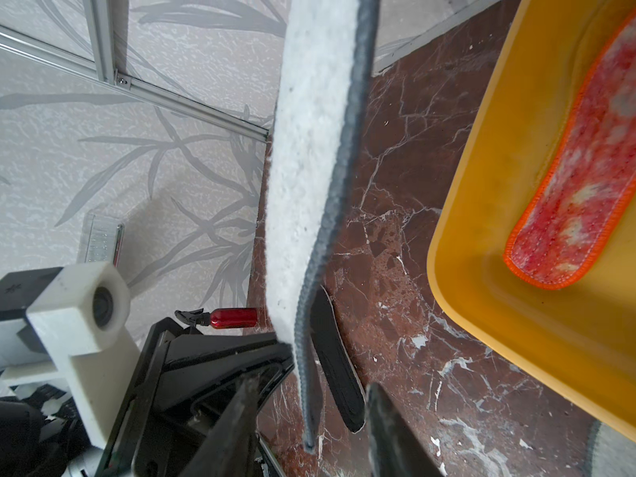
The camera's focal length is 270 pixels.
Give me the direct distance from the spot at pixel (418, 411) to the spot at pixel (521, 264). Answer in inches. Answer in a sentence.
The actual distance between the spot at pixel (418, 411) and the spot at pixel (521, 264) is close to 7.9 in.
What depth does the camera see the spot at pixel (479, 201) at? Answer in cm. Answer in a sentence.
From the viewpoint of this photo, the spot at pixel (479, 201) is 25.7 cm away.
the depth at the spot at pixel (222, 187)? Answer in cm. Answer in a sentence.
The camera sees the spot at pixel (222, 187) at a depth of 79.0 cm.
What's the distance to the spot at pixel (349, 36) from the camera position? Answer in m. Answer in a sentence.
Seen from the camera, the spot at pixel (349, 36) lies at a depth of 0.063 m.
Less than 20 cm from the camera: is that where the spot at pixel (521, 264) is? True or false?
False.
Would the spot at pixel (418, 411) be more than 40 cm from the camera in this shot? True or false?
False.
